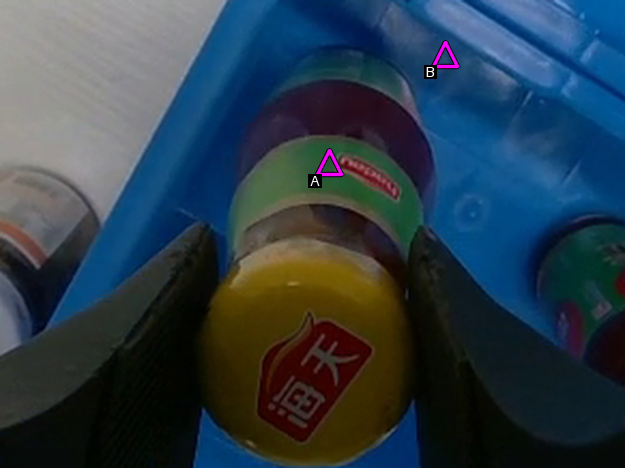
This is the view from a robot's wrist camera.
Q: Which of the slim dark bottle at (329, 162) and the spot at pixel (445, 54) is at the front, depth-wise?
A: The slim dark bottle at (329, 162).
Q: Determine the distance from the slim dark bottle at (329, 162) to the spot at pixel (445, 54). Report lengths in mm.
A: 182 millimetres.
